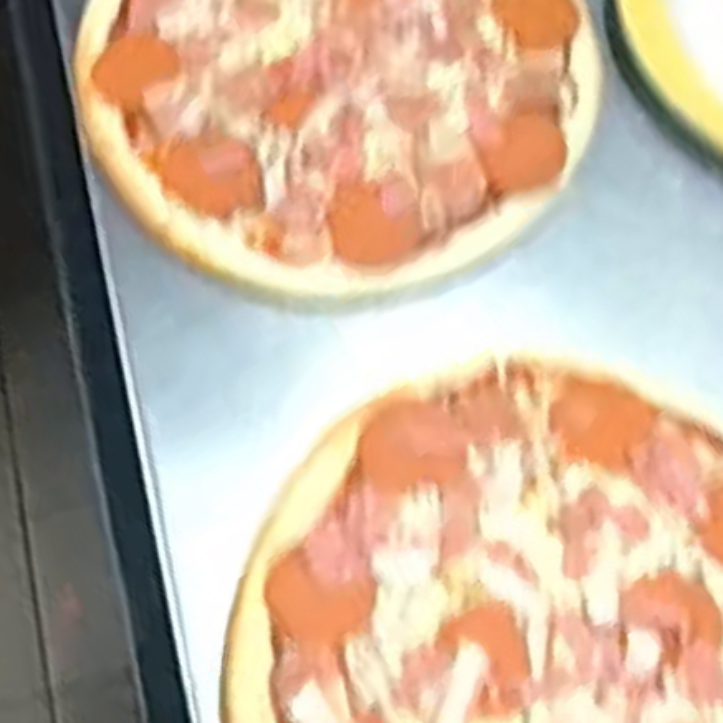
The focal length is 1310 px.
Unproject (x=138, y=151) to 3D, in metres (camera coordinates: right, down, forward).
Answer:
(-0.109, -0.103, 0.635)

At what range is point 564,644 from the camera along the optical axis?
21.13 inches

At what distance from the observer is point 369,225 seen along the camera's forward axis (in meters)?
0.627

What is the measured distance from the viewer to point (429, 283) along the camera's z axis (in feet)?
2.095

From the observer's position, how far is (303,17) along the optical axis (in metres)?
0.666

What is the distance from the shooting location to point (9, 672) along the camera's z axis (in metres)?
1.484

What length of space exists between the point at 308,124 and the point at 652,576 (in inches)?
10.49

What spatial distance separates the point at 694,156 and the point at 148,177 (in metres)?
0.275

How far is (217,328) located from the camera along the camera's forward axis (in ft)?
2.024

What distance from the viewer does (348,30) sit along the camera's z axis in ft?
2.171

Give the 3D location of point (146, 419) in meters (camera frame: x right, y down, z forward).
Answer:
(-0.098, 0.026, 0.597)

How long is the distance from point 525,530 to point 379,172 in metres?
0.190

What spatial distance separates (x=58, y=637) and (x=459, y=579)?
1039mm

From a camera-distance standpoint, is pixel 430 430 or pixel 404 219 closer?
pixel 430 430

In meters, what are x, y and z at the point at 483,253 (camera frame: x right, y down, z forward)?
(0.060, -0.053, 0.643)

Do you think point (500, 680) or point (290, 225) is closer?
point (500, 680)

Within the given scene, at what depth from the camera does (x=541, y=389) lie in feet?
1.920

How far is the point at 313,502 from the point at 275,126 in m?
0.194

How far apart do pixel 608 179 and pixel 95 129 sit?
0.256m

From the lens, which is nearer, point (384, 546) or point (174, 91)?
point (384, 546)

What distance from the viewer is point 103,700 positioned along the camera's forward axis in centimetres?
145.9
